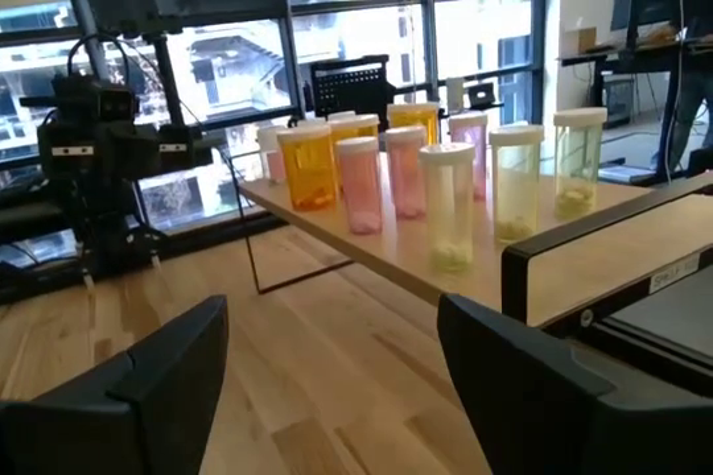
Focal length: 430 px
Pointing the fingers straight at the white cap @ (x=590, y=116) calls for a shift of 0.152 m to the right and 0.037 m up.
The along-axis distance from the fingertips to the white cap @ (x=590, y=116) works out to 0.151 m.
